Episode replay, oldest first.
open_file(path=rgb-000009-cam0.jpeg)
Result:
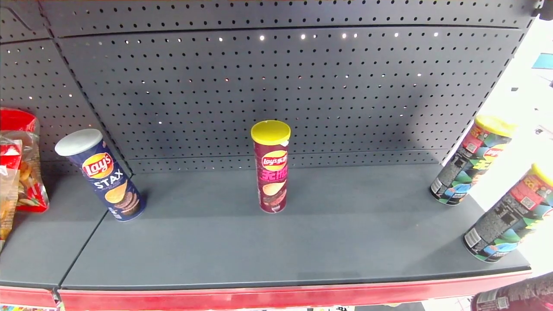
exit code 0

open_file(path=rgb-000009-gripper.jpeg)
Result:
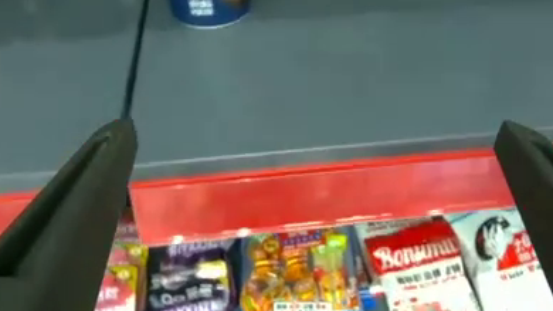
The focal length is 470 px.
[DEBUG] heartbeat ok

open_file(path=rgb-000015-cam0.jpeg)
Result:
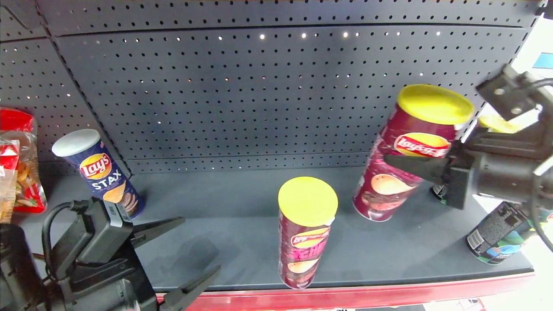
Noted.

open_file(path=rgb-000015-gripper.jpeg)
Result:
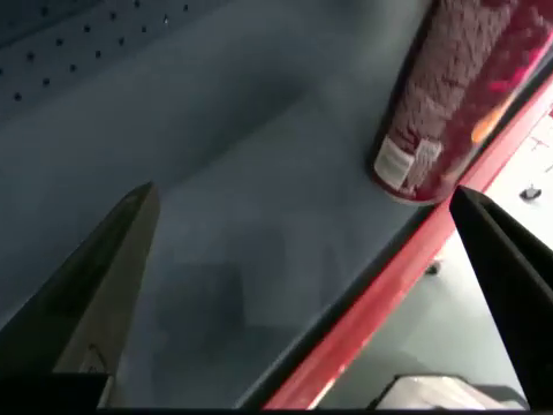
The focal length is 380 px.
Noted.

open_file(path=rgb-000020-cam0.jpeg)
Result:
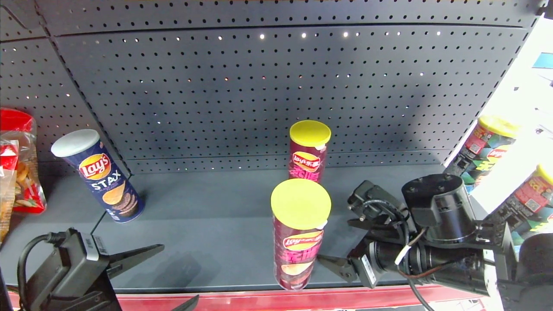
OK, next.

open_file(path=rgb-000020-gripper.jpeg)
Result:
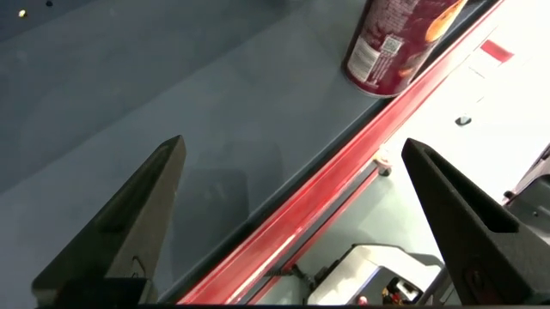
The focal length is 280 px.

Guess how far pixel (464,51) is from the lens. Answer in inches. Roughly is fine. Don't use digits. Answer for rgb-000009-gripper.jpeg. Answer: Thirteen inches.
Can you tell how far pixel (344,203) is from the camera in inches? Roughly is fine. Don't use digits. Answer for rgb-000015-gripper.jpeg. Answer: Eleven inches.
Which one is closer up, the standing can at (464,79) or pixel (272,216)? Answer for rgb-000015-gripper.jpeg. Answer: The standing can at (464,79).
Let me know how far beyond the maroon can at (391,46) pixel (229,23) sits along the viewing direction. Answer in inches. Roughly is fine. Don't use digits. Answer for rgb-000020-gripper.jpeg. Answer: Three inches.
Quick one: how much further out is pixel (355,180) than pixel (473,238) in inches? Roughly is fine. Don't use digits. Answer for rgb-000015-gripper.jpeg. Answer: Seven inches.
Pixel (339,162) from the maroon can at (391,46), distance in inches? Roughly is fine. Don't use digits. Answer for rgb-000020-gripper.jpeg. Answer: Four inches.
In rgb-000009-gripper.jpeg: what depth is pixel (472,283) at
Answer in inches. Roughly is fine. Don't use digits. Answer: Twenty-four inches.
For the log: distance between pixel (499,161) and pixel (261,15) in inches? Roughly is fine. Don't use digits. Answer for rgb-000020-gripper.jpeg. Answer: Sixty-one inches.
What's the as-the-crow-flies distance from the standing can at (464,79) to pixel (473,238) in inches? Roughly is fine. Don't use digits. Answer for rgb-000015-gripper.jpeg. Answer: Four inches.
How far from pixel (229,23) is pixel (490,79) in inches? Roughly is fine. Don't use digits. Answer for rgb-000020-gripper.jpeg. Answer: Seventy-one inches.
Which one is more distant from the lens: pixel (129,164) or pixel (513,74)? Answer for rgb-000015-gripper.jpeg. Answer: Pixel (129,164).
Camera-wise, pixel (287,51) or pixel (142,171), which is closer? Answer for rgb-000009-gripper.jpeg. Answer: Pixel (142,171).
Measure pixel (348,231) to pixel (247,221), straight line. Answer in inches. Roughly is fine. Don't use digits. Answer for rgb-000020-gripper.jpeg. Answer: Forty-one inches.
